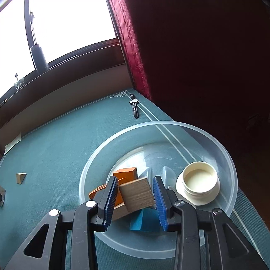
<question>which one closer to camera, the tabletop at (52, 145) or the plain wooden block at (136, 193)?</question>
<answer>the plain wooden block</answer>
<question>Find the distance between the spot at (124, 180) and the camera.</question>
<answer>6.6 inches</answer>
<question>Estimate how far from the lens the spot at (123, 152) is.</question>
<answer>9.6 inches</answer>
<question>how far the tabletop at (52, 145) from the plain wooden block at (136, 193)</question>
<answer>13.5 inches</answer>
